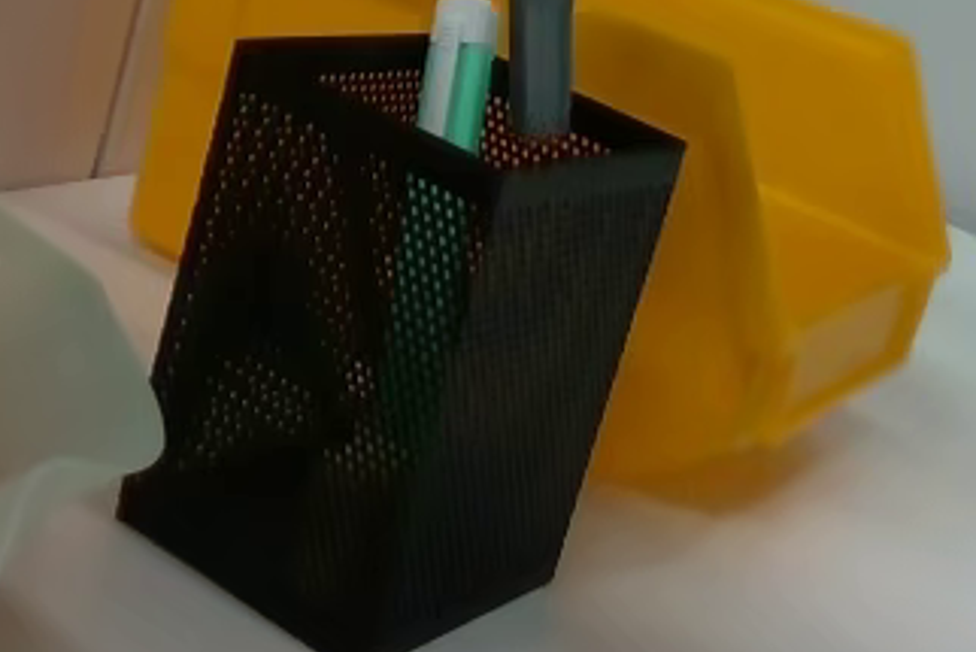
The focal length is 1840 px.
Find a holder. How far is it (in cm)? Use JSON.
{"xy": [395, 392], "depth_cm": 36.1}
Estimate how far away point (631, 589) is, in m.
0.438
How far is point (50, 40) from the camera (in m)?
0.557
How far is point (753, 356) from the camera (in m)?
0.457
